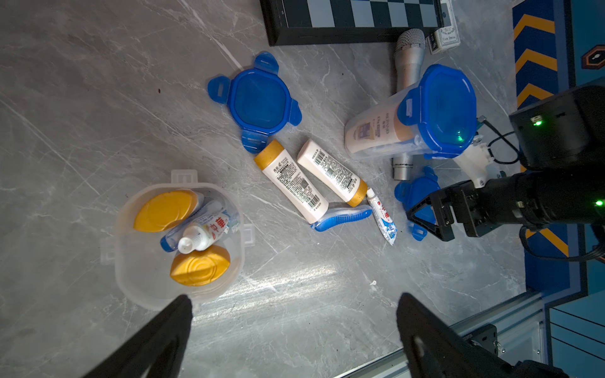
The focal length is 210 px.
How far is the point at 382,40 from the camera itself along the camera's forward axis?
36.5 centimetres

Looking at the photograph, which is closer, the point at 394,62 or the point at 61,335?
the point at 61,335

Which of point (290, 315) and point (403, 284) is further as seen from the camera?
point (403, 284)

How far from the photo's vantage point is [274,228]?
0.301 meters

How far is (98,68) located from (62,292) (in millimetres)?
227

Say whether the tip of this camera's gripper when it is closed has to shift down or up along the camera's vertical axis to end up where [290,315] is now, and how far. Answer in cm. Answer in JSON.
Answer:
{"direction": "down", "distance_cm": 12.6}

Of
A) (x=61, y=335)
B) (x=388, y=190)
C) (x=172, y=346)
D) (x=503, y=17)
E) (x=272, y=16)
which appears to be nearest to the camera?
(x=172, y=346)

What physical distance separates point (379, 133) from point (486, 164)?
0.524 ft

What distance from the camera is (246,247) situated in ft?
0.942

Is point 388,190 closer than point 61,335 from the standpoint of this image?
No

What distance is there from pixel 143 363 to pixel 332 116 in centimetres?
32.9

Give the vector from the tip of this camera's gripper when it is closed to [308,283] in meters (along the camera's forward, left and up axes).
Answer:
(0.223, -0.019, -0.086)

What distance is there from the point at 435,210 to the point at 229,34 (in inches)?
14.23

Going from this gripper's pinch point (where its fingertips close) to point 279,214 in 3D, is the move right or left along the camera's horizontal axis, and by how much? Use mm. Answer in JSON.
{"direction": "left", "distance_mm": 24}

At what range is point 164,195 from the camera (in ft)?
0.482

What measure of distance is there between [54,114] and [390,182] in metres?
0.451

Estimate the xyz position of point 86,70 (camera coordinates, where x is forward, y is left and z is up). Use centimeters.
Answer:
(22.8, 22.5, 11.7)

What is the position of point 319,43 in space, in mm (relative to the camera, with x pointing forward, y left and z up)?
(327, -37, 206)

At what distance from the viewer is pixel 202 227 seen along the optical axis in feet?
0.522

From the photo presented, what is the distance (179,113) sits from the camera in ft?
0.850

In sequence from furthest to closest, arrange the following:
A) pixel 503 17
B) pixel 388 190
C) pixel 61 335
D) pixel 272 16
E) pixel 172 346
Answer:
pixel 503 17, pixel 388 190, pixel 272 16, pixel 61 335, pixel 172 346

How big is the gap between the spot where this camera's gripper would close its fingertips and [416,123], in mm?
196

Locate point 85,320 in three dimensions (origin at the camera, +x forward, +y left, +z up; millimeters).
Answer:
(226, 224, -135)

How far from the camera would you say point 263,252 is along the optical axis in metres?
0.295

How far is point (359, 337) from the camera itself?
35.0cm

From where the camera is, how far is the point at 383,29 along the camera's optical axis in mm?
329

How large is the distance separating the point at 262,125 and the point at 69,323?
11.48 inches
